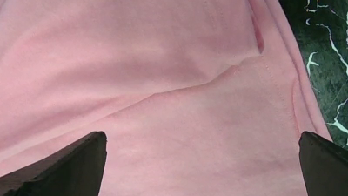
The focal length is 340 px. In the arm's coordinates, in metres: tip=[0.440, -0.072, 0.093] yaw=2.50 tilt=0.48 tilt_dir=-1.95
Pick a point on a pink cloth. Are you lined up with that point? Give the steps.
Pink cloth: at (141, 56)
Spot straight below the gripper: (219, 76)
Offset right in the picture: about -0.049 m
Offset up in the picture: about 0.014 m
Picture right, in the arm's axes = (cos(yaw), sin(yaw)) = (cos(2.50), sin(2.50)) = (-0.801, 0.598)
Picture up, in the arm's axes = (-sin(yaw), cos(yaw)) = (-0.598, -0.801)
Move = offset right * picture right + offset up * picture up = -0.049 * (-0.801, 0.598) + 0.014 * (-0.598, -0.801) = (0.031, -0.041) m
Goal = tip + move = (0.440, -0.072) + (0.031, -0.041) = (0.471, -0.113) m
Length of the move = sqrt(0.031^2 + (-0.041)^2) = 0.051 m
Lined up (within 0.02 m)? 0.051 >= 0.02, so no
